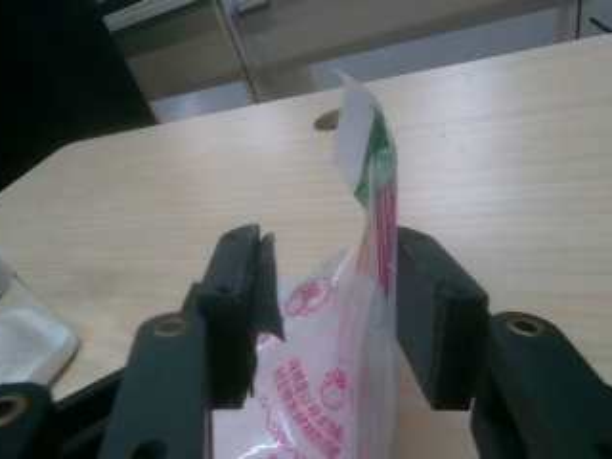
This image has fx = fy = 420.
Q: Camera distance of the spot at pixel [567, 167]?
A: 26.7 centimetres
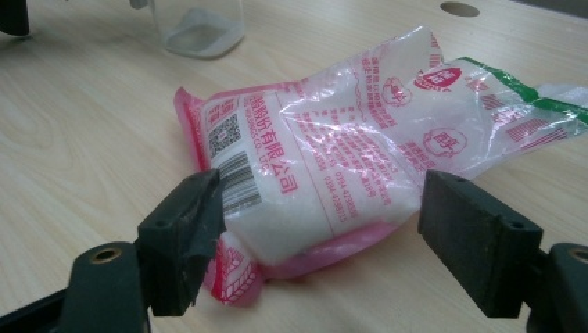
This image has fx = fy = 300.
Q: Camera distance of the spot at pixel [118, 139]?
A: 21.9 centimetres
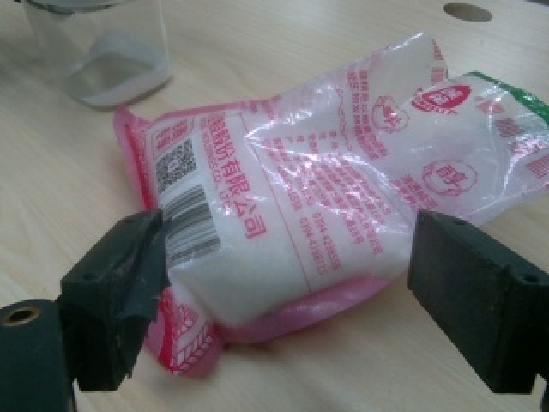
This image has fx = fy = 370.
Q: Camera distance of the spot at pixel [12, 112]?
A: 24.4 centimetres
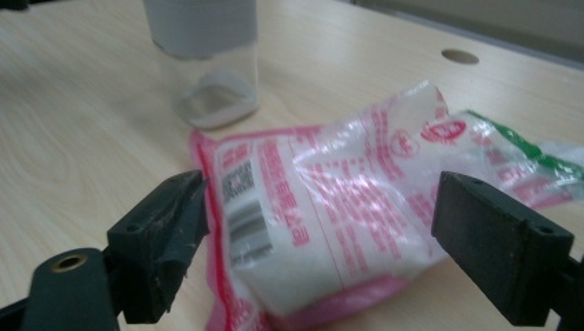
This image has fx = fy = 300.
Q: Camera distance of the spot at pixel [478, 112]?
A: 31.2 centimetres
